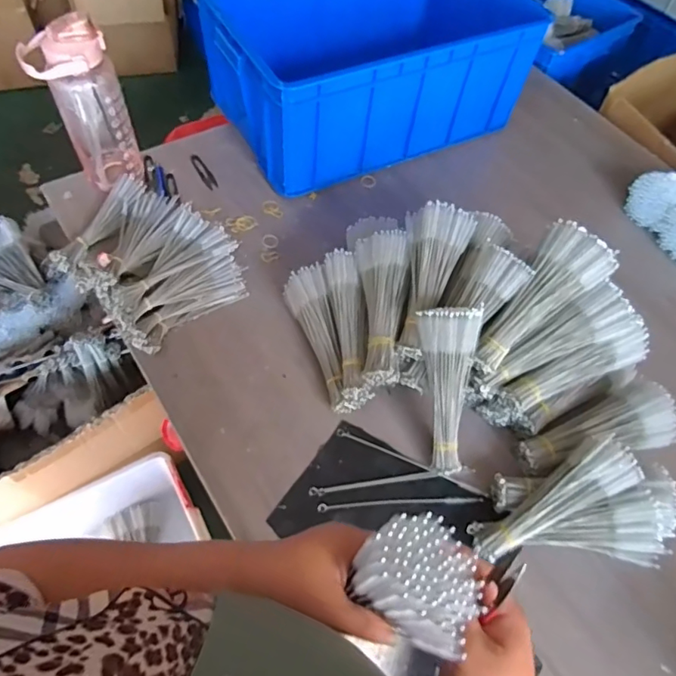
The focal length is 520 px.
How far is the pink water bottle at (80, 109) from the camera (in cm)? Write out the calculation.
Opposite edges: (46, 26), (140, 179)
Physical span: about 31.8 cm
Apparent span = sqrt((140 - 46)^2 + (179 - 26)^2) = 180 px
Depth = focal length * physical span / apparent span = 520 * 31.8 / 180 = 91.9 cm
